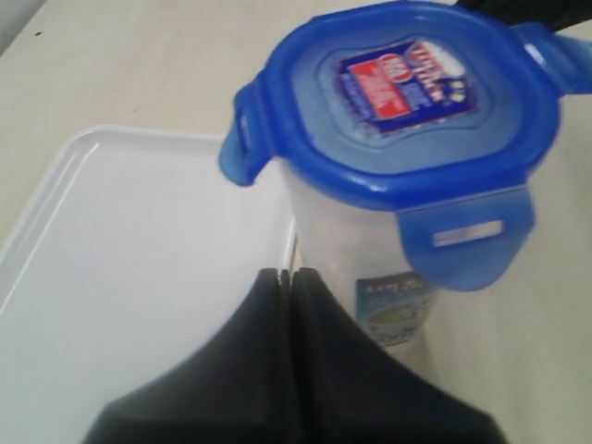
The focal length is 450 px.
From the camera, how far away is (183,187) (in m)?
0.340

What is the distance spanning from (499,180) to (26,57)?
478 mm

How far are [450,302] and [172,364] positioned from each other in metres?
0.169

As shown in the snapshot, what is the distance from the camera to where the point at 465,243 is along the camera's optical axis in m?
0.116

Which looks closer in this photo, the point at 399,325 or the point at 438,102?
the point at 438,102

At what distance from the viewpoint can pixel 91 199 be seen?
0.340 m

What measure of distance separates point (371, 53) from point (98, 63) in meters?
0.372

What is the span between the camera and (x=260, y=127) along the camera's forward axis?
0.445 ft

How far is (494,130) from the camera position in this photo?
0.118 m

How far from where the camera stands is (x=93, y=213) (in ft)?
1.092

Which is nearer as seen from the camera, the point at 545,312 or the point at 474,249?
the point at 474,249

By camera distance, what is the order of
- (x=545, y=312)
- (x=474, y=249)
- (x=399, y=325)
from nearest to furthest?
(x=474, y=249) < (x=399, y=325) < (x=545, y=312)

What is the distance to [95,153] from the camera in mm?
368

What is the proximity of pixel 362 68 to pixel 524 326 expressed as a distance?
0.202 metres

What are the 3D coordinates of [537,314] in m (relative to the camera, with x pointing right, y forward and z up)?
(0.141, 0.267, -0.066)

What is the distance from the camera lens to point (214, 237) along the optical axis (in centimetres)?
31.3

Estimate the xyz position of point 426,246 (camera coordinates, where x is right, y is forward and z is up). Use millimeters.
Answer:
(34, 115, -11)

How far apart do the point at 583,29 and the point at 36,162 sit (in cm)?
48.1

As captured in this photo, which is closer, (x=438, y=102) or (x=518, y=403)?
(x=438, y=102)

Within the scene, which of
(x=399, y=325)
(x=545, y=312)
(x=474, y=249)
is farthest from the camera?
(x=545, y=312)

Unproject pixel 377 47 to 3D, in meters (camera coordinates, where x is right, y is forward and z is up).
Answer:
(0.026, 0.142, 0.048)

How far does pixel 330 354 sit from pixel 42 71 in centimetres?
45.9

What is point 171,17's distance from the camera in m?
0.472
